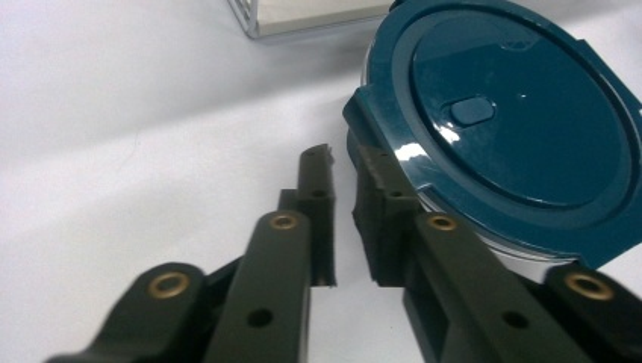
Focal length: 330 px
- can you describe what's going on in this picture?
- a dark gripper reaches in from the bottom over a white surface. next to its tips, on the right, is a rounded container with a shiny dark teal lid. part of a clear-edged object with a pale inside shows at the top.
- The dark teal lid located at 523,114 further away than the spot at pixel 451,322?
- Yes.
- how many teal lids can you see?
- there's just one teal lid.
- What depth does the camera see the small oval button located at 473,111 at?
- 14.3 cm.
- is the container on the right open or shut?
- shut, with its lid on
